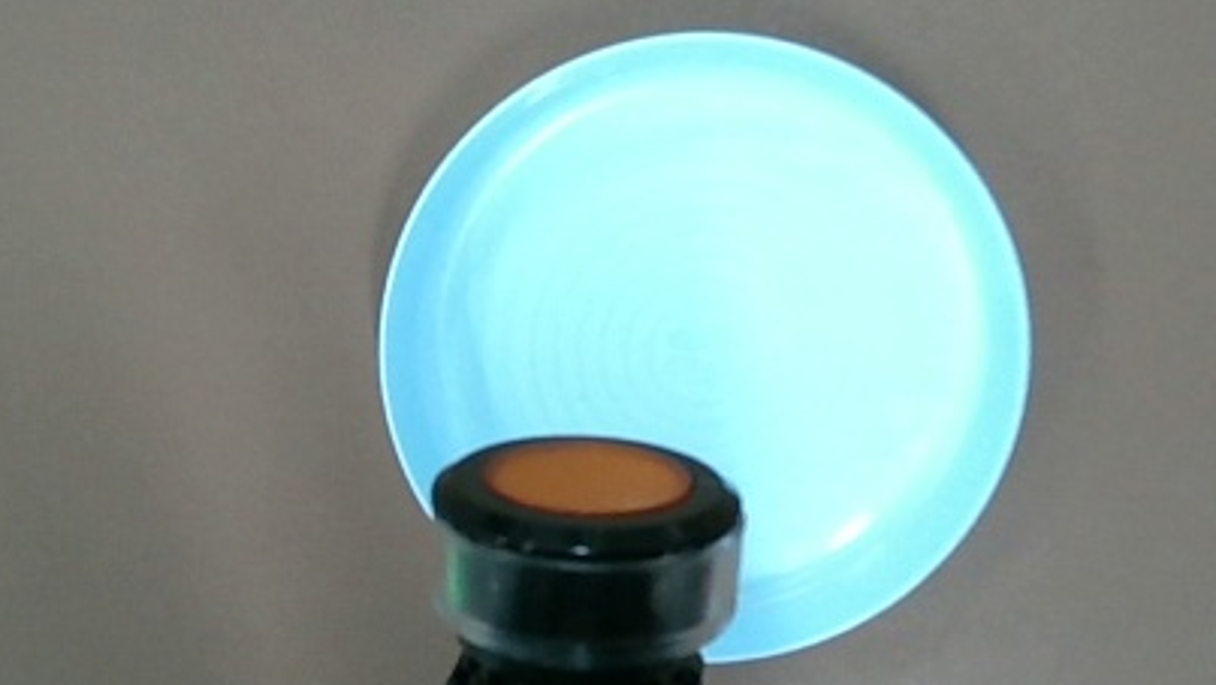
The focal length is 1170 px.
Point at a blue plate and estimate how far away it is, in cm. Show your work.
Pixel: (704, 245)
Opposite edges: (436, 173), (997, 480)
Span in pixels = sqrt((997 - 436)^2 + (480 - 173)^2) = 640 px
Physical span: about 18.4 cm
Distance from the camera = focal length * physical span / span in pixels = 1170 * 18.4 / 640 = 33.6 cm
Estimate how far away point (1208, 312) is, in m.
0.350
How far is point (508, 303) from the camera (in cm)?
34.7
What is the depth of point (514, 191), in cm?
33.7
